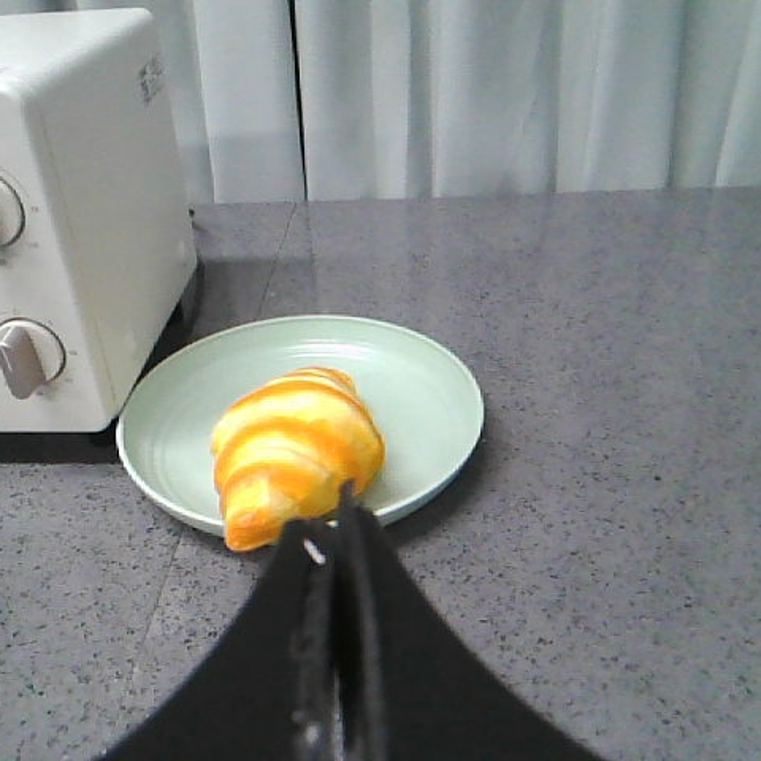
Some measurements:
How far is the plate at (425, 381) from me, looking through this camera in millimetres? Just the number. 459
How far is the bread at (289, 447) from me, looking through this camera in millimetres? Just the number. 341
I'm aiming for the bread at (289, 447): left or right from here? left
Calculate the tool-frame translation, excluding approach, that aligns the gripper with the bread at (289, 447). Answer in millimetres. 17 left; 84 down
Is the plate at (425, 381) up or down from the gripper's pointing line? down
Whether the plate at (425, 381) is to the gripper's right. Yes.
